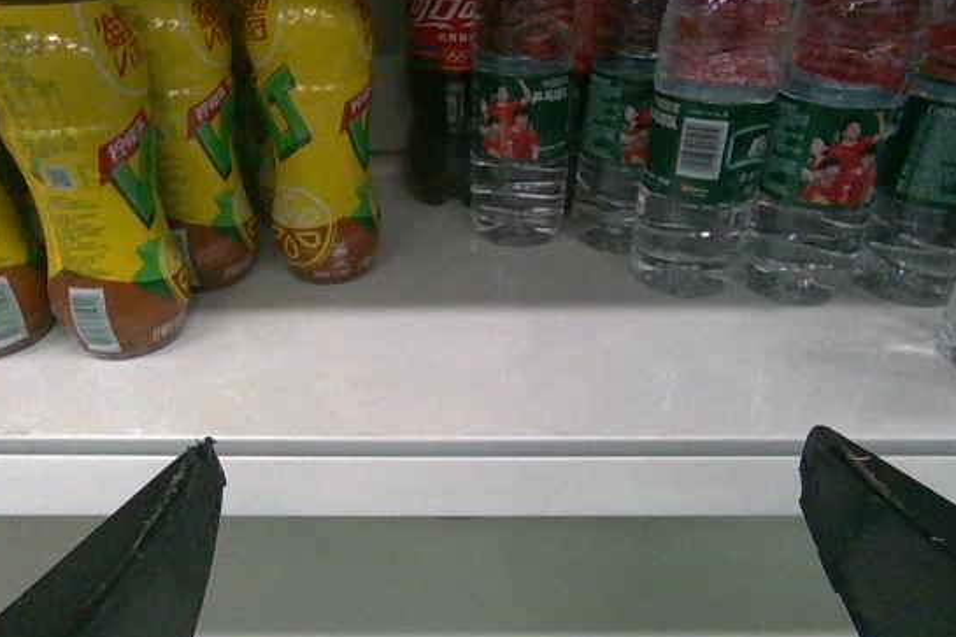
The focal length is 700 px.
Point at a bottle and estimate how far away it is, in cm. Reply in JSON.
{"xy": [727, 25], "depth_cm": 34.4}
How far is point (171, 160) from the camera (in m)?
0.375
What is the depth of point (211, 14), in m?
0.355
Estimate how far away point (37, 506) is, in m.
0.313
